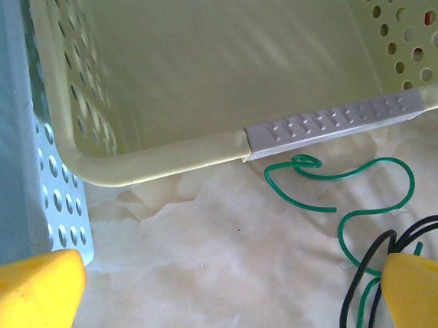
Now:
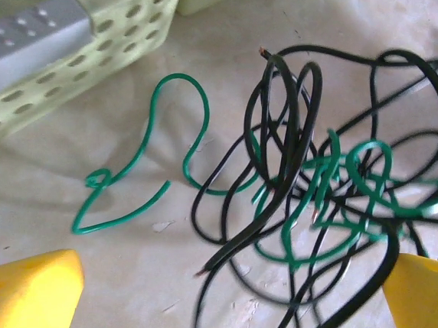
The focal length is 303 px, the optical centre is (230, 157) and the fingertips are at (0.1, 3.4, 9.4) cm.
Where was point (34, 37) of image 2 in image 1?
[391, 114]
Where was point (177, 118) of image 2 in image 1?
[383, 182]
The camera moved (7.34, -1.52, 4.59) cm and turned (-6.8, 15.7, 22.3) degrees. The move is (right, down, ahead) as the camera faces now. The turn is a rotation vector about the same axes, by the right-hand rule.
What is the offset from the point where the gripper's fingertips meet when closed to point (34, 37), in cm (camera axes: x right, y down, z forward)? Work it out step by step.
Same point in image 1: (391, 114)
Lens distortion: small
With the camera's turn undone = (391, 114) rotated by (6.8, -15.7, -22.3) degrees = (269, 43)
Parallax in x = 269 - 34 = 235 px
Pixels from centre = 269 - 230 = 39 px
Depth = (focal length * move right - pixels from centre * move ahead) / parallax = (303 * 7.34 - 39 * 4.59) / 235 = (2224.02 - 179.01) / 235 = 2045.01 / 235 = 8.7 cm
Right of the camera = (x - centre x) * depth / focal length = (34 - 230) * 8.7 / 303 = -5.6 cm
Down from the camera = (y - centre y) * depth / focal length = (37 - 157) * 8.7 / 303 = -3.4 cm
From the fingertips = (right, down, depth) - fingertips = (-5.6, -3.4, 8.7) - (0.1, 3.4, 9.4) = (-5.7, -6.8, -0.7) cm
Is that point where the fingertips would close? no
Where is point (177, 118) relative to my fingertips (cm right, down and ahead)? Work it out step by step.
Same point in image 1: (383, 182)
Lens distortion: small
With the camera's turn undone = (383, 182) rotated by (6.8, -15.7, -22.3) degrees = (283, 106)
Parallax in x = 283 - 177 = 106 px
Pixels from centre = 283 - 230 = 53 px
Depth = (focal length * move right - pixels from centre * move ahead) / parallax = (303 * 7.34 - 53 * 4.59) / 106 = (2224.02 - 243.27) / 106 = 1980.75 / 106 = 18.7 cm
Right of the camera = (x - centre x) * depth / focal length = (177 - 230) * 18.7 / 303 = -3.3 cm
Down from the camera = (y - centre y) * depth / focal length = (118 - 157) * 18.7 / 303 = -2.4 cm
From the fingertips = (right, down, depth) - fingertips = (-3.3, -2.4, 18.7) - (0.1, 3.4, 9.4) = (-3.4, -5.8, 9.3) cm
Is that point where the fingertips would close? no
